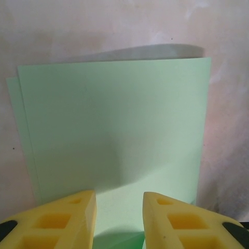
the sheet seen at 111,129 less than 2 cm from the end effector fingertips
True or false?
false
